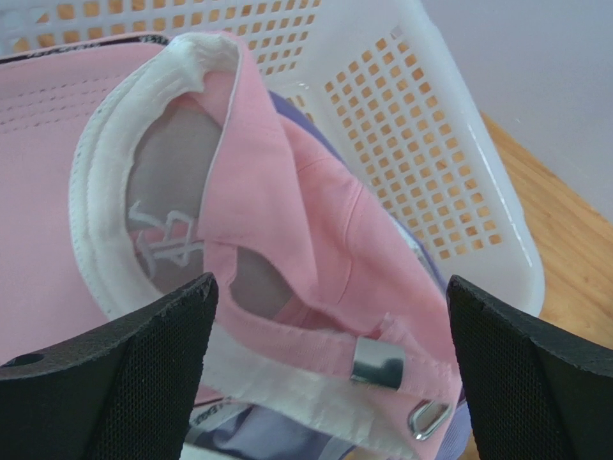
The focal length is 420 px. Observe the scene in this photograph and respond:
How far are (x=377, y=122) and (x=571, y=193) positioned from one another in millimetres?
317

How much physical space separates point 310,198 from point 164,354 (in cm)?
13.2

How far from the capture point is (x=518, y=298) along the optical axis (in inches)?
10.30

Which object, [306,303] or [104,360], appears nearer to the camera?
[104,360]

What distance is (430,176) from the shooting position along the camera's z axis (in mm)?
298

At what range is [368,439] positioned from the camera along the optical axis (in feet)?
0.536

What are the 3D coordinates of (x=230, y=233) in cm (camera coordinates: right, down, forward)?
(-3.4, 0.2, 19.1)

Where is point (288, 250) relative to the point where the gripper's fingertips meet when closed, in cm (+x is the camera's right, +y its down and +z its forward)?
(-1.7, -1.0, 5.0)

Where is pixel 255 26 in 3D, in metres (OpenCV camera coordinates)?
(-0.030, -0.122, 0.252)

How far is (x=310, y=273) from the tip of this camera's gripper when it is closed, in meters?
0.052

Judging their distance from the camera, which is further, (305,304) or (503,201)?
(503,201)

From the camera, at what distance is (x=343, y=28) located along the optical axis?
0.285 metres

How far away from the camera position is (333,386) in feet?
0.547

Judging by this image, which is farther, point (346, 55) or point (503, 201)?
point (346, 55)

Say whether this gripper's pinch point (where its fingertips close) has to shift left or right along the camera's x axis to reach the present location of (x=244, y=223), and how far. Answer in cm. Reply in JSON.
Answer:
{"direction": "left", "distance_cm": 3.7}

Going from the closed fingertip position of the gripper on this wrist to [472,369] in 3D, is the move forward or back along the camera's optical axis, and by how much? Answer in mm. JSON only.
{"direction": "back", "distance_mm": 29}

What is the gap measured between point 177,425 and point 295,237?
0.101 meters

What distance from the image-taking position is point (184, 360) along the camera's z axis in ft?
0.398

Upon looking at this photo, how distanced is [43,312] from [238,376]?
0.430ft

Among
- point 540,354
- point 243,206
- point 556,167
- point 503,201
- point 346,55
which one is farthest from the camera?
point 556,167

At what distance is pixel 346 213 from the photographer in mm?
217

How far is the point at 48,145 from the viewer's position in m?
0.233

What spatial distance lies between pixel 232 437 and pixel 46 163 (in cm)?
17.7

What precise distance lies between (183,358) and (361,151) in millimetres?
245

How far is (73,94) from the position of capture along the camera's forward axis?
22.0 centimetres

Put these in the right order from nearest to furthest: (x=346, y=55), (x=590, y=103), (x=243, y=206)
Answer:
(x=243, y=206)
(x=346, y=55)
(x=590, y=103)

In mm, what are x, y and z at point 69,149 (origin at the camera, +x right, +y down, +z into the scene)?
(-131, -45, 238)
